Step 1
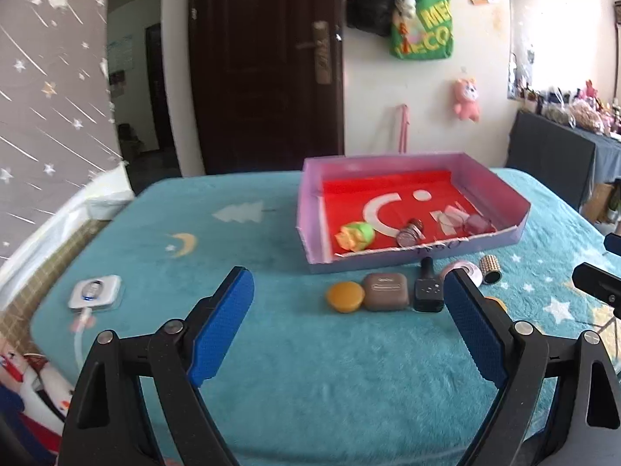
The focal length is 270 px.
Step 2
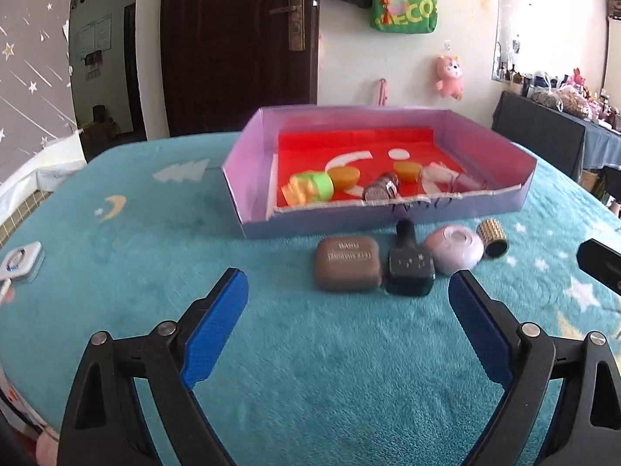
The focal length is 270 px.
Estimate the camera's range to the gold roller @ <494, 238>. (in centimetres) 20.0
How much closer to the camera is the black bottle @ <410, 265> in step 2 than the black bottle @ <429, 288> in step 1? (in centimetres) 8.3
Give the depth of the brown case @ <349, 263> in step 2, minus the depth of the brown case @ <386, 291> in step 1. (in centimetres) -8.4
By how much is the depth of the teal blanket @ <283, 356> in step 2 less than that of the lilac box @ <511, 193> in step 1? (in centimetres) 22.5
